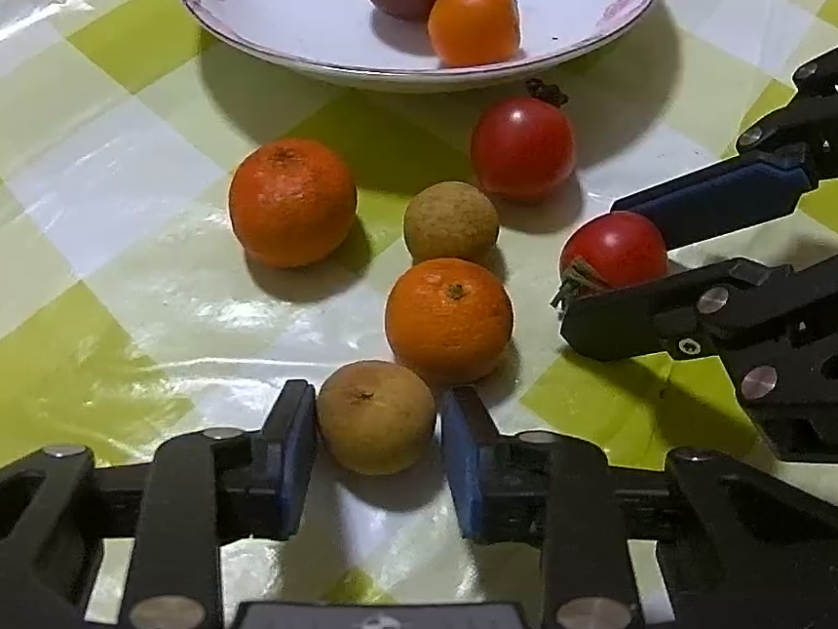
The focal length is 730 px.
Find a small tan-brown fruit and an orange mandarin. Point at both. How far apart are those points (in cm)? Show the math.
Small tan-brown fruit: pixel (375, 416), depth ≈ 14.5 cm
Orange mandarin: pixel (448, 319), depth ≈ 15.9 cm
Difference in the image plane ≈ 2.4 cm
Depth difference = 15.9 - 14.5 = 1.4 cm
Total distance = sqrt(difference in the image plane^2 + depth difference^2) = sqrt(2.4^2 + 1.4^2) = 2.8 cm
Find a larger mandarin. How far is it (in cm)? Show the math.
Location: (290, 202)
Opposite edges: (277, 139), (309, 267)
Size in the image = sqrt((309 - 277)^2 + (267 - 139)^2) = 132 px
Real size ≈ 3.4 cm
Depth = focal length * real size / size in the image = 730 * 3.4 / 132 = 18.8 cm
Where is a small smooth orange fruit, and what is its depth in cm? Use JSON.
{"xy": [473, 19], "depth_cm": 21.4}
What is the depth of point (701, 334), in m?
0.136
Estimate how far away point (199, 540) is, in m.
0.073
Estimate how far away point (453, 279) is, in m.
0.164
